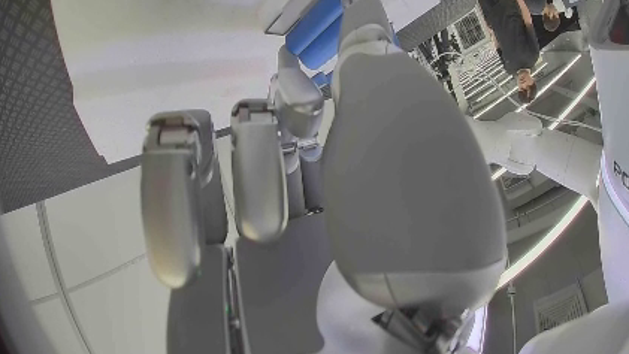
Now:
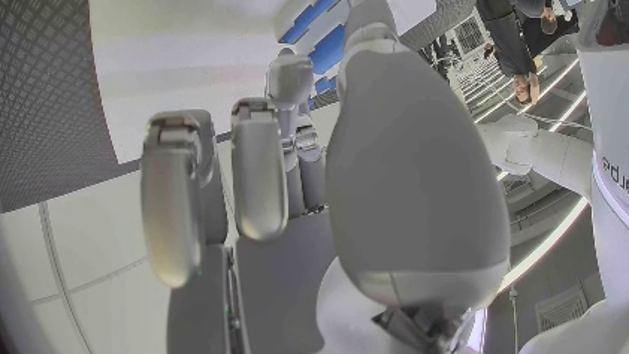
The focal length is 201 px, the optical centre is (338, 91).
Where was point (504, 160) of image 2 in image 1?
[506, 159]
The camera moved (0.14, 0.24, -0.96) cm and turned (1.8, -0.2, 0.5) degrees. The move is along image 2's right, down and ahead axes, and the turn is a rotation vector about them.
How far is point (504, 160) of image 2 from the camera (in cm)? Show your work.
Match in image 1: (506, 159)
Lens distortion: too large to triangulate
Depth by eye ≈ 39.3 cm
